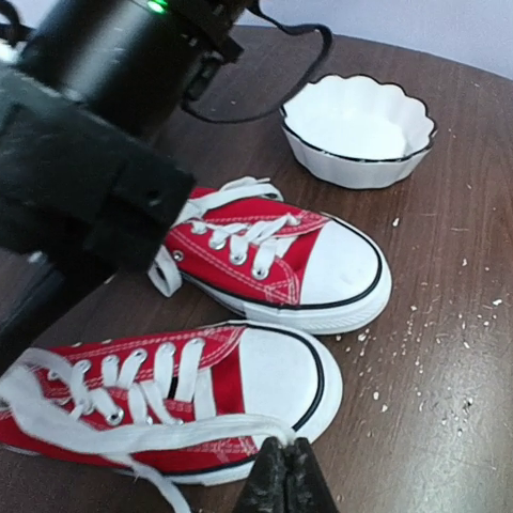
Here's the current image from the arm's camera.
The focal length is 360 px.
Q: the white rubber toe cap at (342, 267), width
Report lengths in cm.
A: 4.0 centimetres
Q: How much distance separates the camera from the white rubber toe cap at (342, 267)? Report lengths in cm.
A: 20.7 centimetres
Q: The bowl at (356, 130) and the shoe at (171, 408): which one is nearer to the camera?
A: the shoe
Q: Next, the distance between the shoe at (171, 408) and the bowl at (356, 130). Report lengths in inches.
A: 11.5 inches
